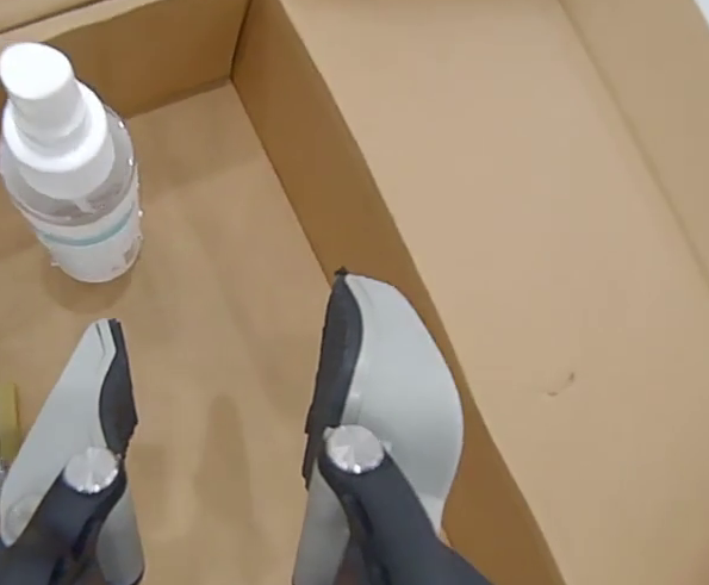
Operator: In terms of distance from the camera, by what margin does the surface at x=533, y=235 exceed the surface at x=445, y=260? No need to be exact.
Robot: 4 centimeters
Operator: Find the depth of the surface at x=155, y=262. No need to be exact.
Robot: 25 centimeters
Operator: Taking 17 centimeters as the threshold, is the surface at x=526, y=340 beyond it from the camera? Reply YES or NO.
Robot: YES
Operator: i need the depth for the surface at x=478, y=64
No need to be exact.
Robot: 28 centimeters
